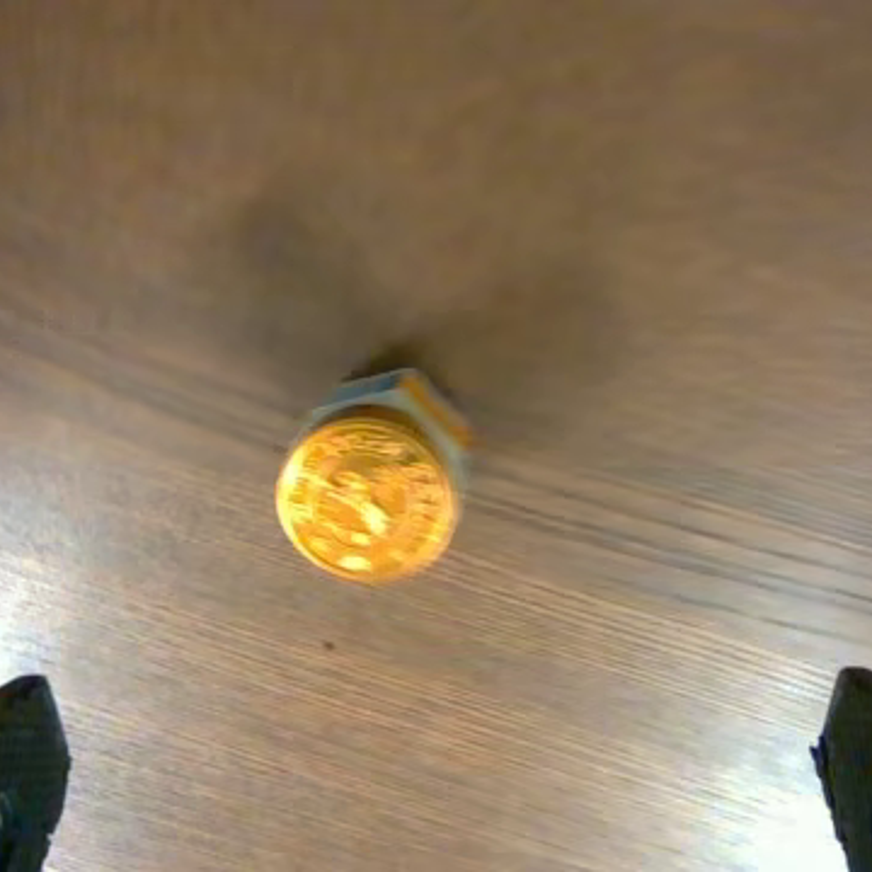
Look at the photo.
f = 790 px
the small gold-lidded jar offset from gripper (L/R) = Left 0.7 inches.
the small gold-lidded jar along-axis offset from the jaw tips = 3.2 inches.
